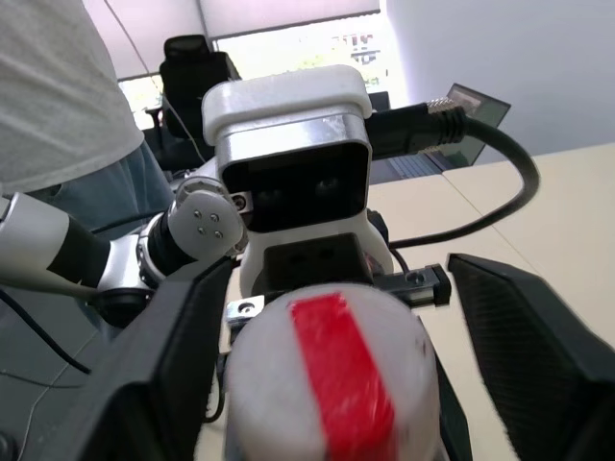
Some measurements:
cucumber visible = no
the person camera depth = 71.2 cm
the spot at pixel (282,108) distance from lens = 10.6 cm
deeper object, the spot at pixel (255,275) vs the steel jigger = not in this picture
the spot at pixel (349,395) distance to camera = 7.1 cm
